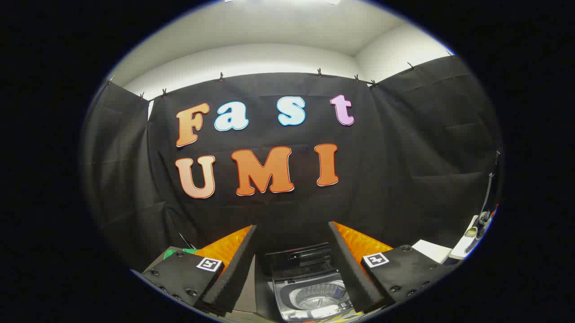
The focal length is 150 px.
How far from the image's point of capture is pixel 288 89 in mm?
1050

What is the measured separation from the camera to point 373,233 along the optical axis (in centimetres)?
104.2

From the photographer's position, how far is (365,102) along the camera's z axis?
3.789ft

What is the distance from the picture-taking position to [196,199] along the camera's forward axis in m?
0.889

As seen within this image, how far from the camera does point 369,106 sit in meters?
1.153

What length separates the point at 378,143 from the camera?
111.1 centimetres

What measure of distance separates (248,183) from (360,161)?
860mm

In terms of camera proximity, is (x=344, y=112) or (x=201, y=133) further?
(x=344, y=112)

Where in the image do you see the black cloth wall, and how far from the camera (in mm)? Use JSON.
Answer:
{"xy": [404, 156], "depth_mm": 961}

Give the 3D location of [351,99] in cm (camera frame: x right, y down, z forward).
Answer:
(55.4, -71.5, 113.7)

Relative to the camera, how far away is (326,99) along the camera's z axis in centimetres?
109.4

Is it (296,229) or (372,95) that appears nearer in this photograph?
(296,229)

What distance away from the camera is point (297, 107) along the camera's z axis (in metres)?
1.042

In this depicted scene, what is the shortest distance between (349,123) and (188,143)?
128.1 cm

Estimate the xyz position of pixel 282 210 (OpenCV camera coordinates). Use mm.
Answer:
(-58, 335, 970)

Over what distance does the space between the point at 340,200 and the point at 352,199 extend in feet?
0.348

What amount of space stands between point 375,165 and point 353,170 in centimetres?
22.3

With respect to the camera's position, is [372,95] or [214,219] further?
[372,95]
